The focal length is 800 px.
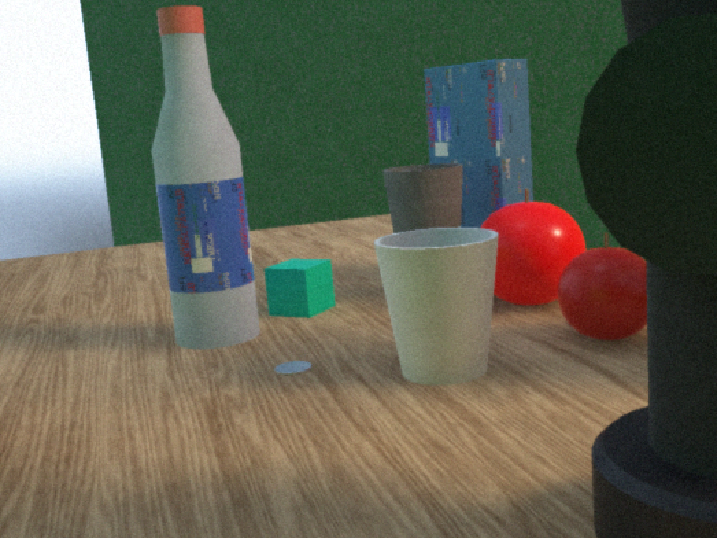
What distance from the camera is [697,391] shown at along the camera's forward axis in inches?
9.49

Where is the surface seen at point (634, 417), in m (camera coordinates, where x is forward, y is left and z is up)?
(0.294, -0.102, -0.055)

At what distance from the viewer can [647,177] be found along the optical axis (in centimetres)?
22.6

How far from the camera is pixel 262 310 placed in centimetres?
66.4

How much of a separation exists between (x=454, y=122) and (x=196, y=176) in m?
0.258

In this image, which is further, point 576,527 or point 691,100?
point 576,527

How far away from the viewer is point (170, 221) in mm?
555

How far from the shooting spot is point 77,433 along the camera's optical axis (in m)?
0.430

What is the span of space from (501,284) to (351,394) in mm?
182

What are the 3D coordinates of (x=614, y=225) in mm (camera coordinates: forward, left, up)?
(235, -76, 13)

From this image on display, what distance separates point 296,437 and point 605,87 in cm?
23.8

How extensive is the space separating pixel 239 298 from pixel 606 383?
0.859 ft

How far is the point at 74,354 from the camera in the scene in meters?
0.582

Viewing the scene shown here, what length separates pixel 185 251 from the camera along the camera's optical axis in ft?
1.819

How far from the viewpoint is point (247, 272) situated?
0.575 meters
